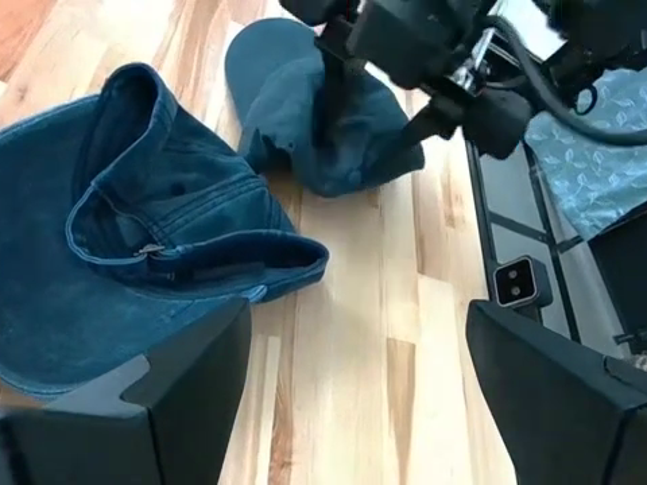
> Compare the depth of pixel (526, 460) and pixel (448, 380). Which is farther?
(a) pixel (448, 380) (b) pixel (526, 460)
a
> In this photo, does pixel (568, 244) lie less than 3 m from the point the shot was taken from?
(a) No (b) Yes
b
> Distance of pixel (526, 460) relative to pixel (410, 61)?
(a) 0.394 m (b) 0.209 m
b
